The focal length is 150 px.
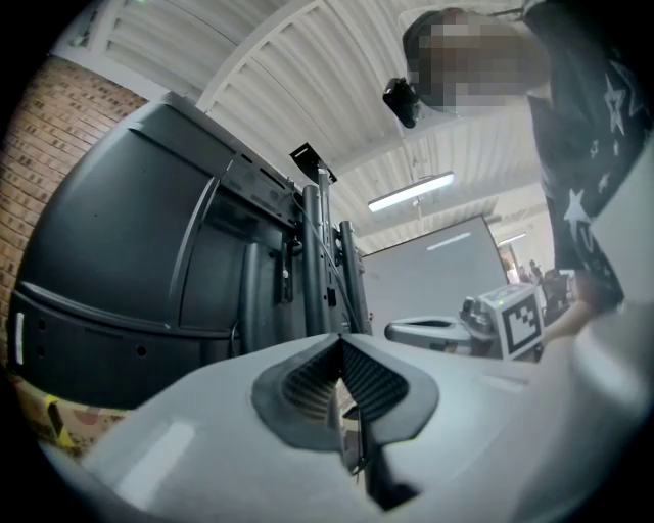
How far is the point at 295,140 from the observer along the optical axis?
4.566 ft

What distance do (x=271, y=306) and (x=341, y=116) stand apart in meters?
1.762

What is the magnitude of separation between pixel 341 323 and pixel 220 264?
0.401 metres

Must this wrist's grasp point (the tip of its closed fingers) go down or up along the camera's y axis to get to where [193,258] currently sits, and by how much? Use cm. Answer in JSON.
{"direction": "up", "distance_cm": 5.6}

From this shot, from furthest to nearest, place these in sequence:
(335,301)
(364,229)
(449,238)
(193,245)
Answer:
(364,229)
(449,238)
(335,301)
(193,245)

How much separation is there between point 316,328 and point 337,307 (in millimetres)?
236

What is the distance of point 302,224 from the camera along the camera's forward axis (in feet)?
1.211

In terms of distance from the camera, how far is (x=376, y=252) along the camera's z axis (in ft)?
4.723

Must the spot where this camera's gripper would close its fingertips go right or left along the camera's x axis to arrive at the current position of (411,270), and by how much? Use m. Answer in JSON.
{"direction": "right", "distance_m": 0.639}

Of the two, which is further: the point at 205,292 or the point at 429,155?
the point at 429,155

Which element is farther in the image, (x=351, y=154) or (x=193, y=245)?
(x=351, y=154)

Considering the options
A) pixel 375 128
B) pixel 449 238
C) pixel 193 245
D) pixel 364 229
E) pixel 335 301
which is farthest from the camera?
pixel 364 229

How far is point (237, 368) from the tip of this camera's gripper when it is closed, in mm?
74

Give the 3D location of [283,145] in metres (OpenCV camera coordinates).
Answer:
(-0.543, -1.271, 1.428)

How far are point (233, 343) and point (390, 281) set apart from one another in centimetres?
125.2

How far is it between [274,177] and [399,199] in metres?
1.866

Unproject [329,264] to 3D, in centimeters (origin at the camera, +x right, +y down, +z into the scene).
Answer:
(-0.9, 1.1, 43.1)

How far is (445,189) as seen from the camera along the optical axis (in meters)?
2.100

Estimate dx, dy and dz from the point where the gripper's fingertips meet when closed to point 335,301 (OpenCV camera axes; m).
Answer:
(0.002, 0.085, 0.389)

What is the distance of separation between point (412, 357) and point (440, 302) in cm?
120.8

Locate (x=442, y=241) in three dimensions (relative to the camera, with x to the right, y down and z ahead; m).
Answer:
(0.877, -0.149, 1.071)

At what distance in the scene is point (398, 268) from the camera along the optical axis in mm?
1266

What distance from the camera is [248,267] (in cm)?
29.6

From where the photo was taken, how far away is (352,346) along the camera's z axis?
9.0 cm

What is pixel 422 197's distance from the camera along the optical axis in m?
2.316

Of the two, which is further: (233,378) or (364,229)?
(364,229)

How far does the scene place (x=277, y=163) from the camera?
1637 mm
